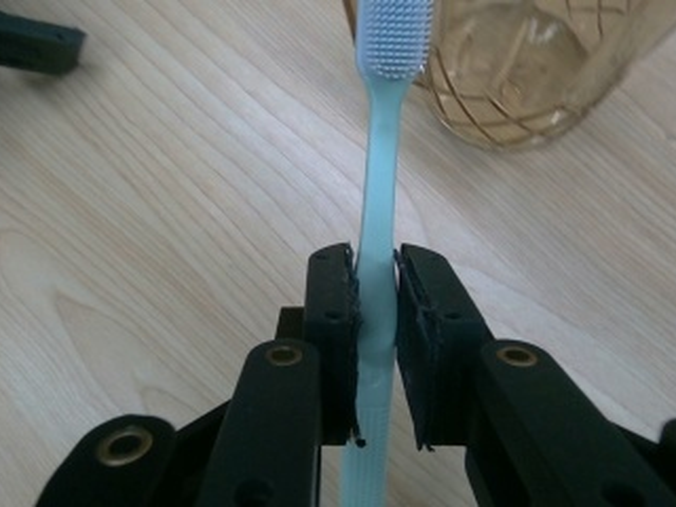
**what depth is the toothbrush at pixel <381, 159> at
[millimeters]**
Close to 98 mm.

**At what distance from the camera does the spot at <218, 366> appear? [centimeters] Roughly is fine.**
Its depth is about 18 cm.

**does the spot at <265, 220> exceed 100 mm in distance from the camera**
Yep.

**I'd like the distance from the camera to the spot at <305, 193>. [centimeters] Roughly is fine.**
About 19 cm from the camera.

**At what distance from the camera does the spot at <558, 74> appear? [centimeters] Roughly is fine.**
Looks like 18 cm.

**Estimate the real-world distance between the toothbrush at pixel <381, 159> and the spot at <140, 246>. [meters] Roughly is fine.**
Estimated: 0.14 m.

